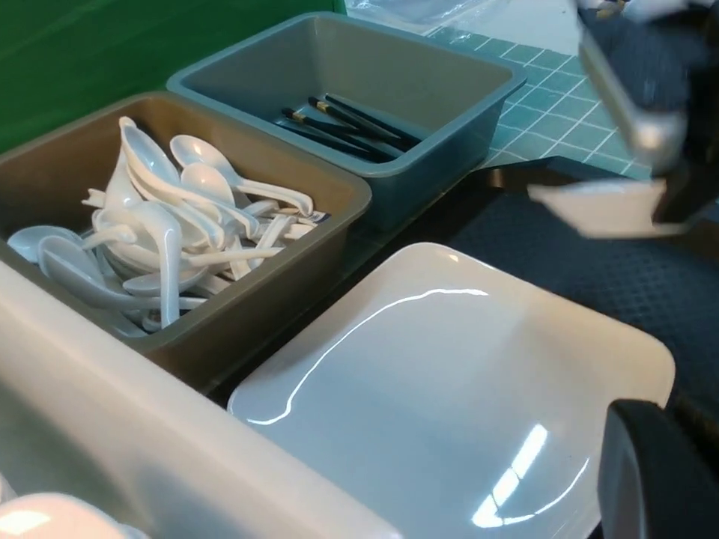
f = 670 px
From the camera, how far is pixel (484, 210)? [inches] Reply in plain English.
The camera depth at pixel (484, 210) is 25.0 inches.
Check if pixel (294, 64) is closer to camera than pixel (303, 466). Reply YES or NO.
NO
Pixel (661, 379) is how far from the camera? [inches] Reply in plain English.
The camera is separated from pixel (661, 379) by 17.4 inches.
